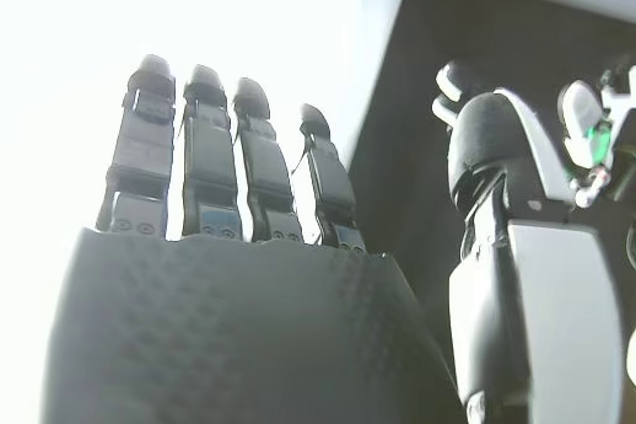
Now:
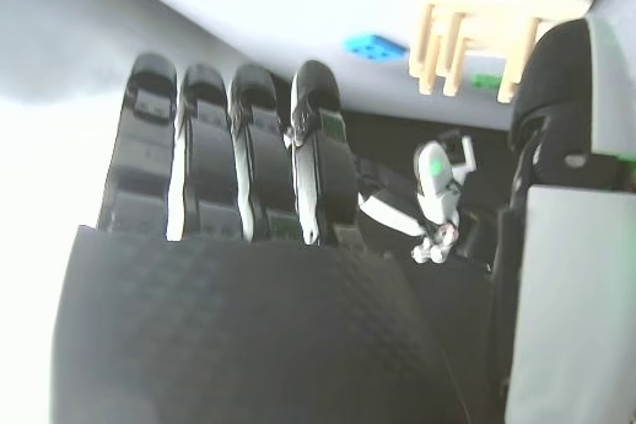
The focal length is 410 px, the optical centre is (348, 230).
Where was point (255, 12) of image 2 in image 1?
out of view
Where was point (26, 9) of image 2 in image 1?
out of view
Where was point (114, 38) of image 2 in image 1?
out of view
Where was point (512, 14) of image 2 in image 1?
out of view
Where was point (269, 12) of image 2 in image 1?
out of view
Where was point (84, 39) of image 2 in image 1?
out of view
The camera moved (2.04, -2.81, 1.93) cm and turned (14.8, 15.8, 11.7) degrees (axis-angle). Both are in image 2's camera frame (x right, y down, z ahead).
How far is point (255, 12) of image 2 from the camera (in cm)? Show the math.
Same point in image 1: out of view, so can't triangulate
Depth ≈ 35.7 cm
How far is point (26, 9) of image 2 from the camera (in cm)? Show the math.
Same point in image 1: out of view, so can't triangulate
Depth ≈ 28.6 cm
